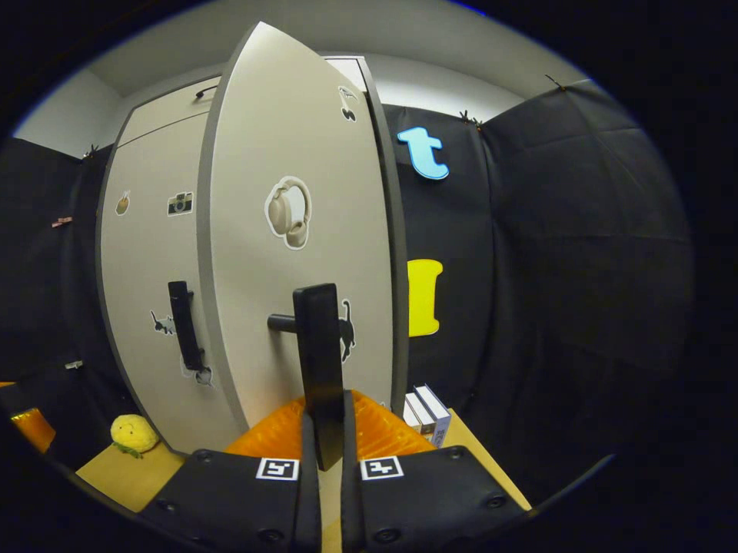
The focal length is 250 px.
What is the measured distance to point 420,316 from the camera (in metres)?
0.867

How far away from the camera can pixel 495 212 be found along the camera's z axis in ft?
3.114

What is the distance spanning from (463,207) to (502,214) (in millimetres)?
190

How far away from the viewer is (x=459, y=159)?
0.922 m

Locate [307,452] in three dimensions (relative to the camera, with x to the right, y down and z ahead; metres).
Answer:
(-0.019, 0.075, 0.068)

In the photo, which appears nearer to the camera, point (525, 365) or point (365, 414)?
point (365, 414)

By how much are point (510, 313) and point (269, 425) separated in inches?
39.04

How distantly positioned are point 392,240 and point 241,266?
0.218m

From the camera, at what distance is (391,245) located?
30.8 cm

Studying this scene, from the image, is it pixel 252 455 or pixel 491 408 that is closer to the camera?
pixel 252 455

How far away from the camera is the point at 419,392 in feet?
1.709

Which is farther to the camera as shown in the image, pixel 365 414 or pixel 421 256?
pixel 421 256

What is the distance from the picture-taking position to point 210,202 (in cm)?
9.7

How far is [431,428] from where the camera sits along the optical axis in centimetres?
39.5

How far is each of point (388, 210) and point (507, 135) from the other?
992 mm

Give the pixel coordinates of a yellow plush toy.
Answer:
(133, 435)

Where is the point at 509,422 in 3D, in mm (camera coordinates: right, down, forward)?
(614, 658, 719)

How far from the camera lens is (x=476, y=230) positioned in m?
0.925
